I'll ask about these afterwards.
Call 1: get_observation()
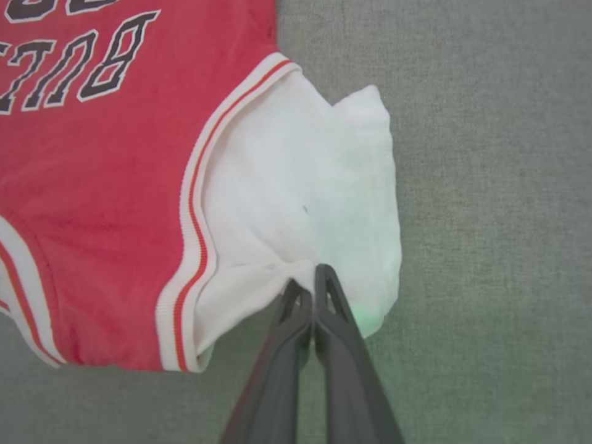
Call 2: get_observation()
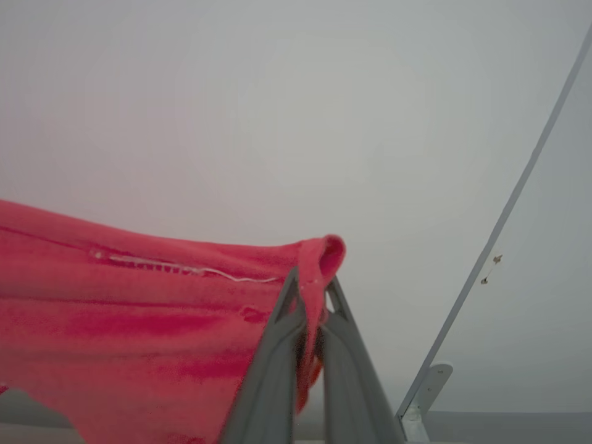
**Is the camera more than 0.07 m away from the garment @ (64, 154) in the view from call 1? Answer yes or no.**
yes

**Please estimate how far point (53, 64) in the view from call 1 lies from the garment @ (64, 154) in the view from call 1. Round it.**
roughly 0.06 m

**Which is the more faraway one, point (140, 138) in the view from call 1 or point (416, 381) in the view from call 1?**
point (140, 138) in the view from call 1

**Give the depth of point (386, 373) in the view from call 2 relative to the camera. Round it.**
roughly 0.41 m

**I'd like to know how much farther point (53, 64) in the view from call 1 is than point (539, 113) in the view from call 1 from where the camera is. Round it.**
roughly 0.04 m

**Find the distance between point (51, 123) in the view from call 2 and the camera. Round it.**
roughly 0.21 m

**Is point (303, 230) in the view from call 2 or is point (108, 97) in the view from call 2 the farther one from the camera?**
point (303, 230) in the view from call 2

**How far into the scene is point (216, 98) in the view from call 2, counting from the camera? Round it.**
roughly 0.22 m

